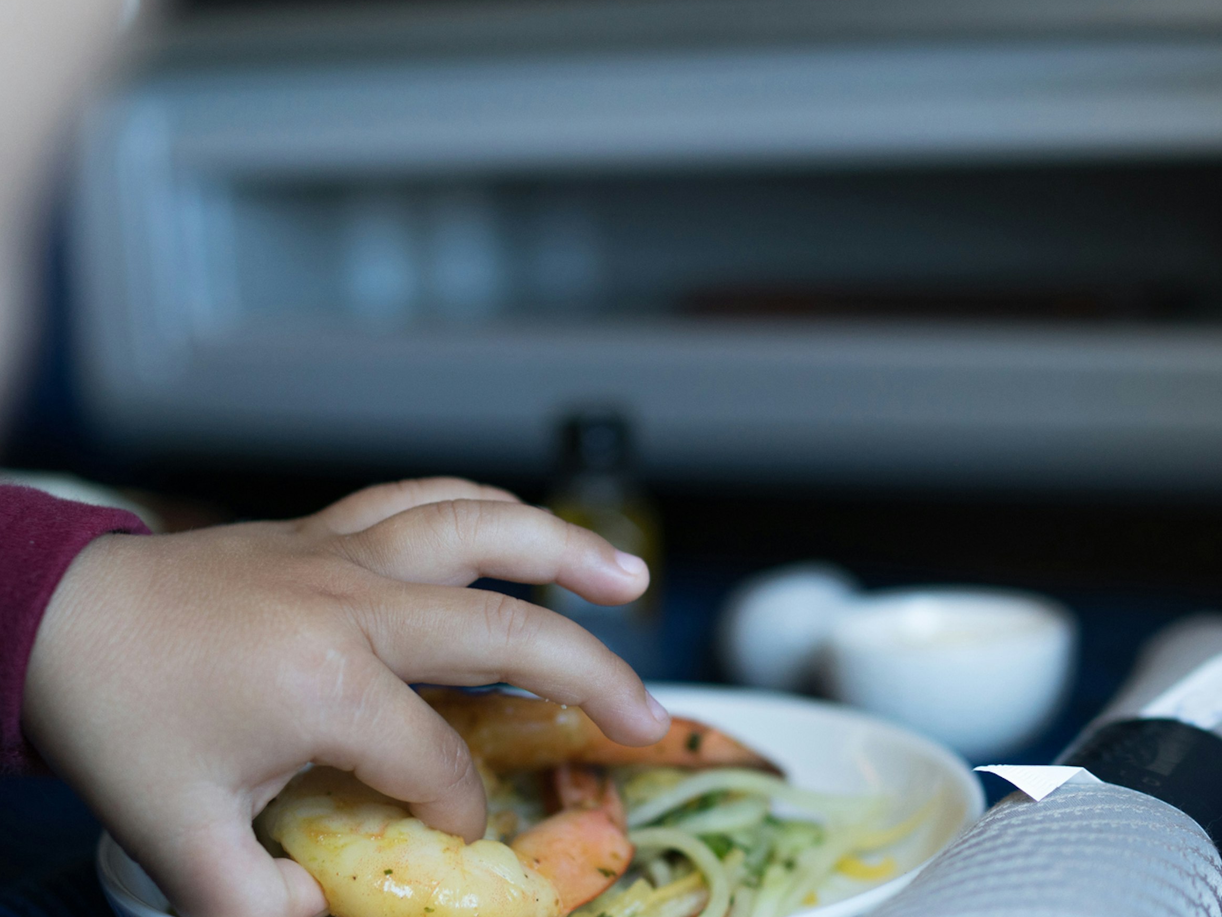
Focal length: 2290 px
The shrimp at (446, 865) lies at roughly 43 cm from the camera.
